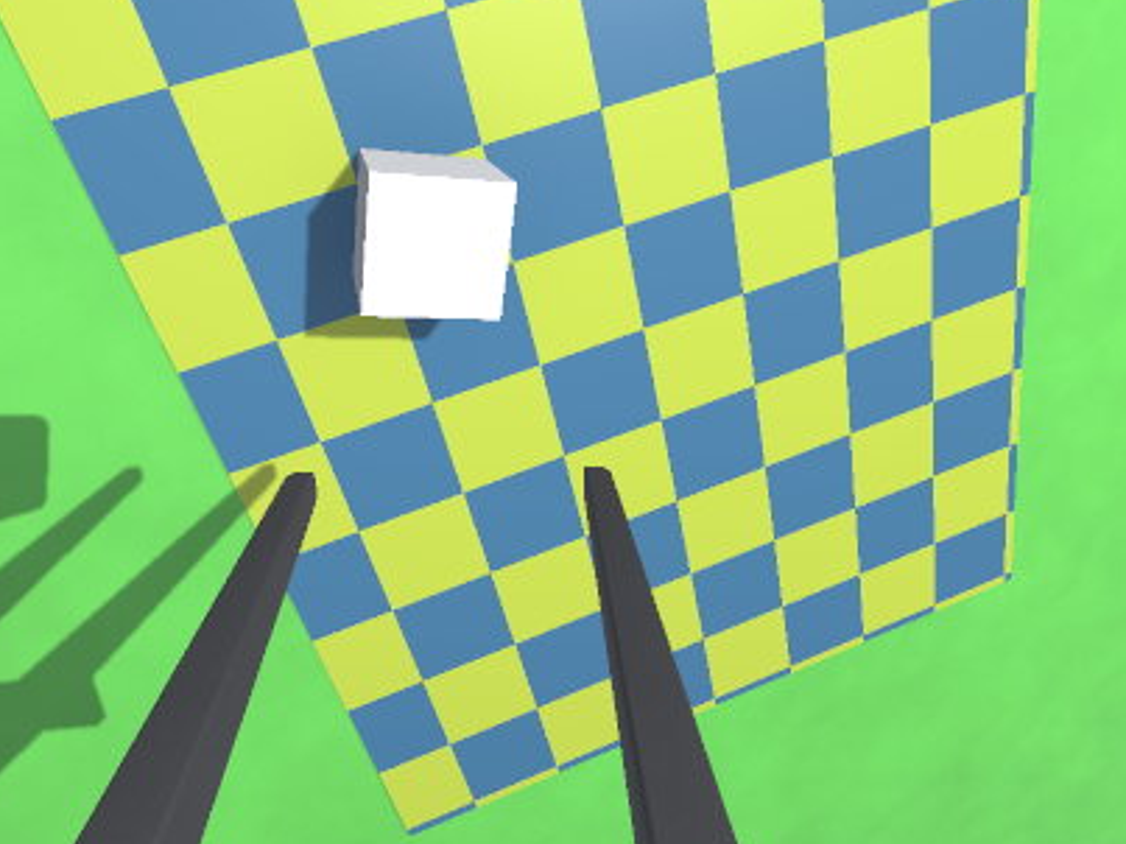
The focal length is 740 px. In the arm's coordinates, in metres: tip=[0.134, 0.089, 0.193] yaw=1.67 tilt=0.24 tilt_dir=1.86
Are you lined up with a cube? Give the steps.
Cube: at (431, 236)
Spot straight below the gripper: (389, 285)
Offset right in the image ≈ 0.012 m
Offset up in the image ≈ 0.013 m
Image right, in the arm's axes = (cos(yaw), sin(yaw)) = (cos(1.67), sin(1.67)) = (-0.099, 0.995)
Image up, in the arm's axes = (-sin(yaw), cos(yaw)) = (-0.995, -0.099)
Move = offset right · image right + offset up · image up = 0.012 · (-0.099, 0.995) + 0.013 · (-0.995, -0.099) = (-0.014, 0.011) m
Goal = tip + move = (0.134, 0.089) + (-0.014, 0.011) = (0.120, 0.100) m
Distance to move = √((-0.014)² + 0.011²) = 0.018 m
Lined up (within 0.02 m)? 0.018 < 0.02, so yes
